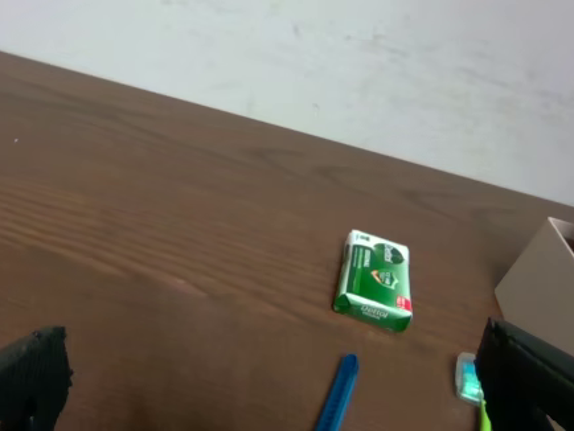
Is the soap bar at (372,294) too wide to fit between gripper fingers opened all the way to 10 centimeters? Write 1 for yes and 0 for no.
0
From the viewpoint of the camera, is the box at (550,303) to the right or left of the soap bar?
right
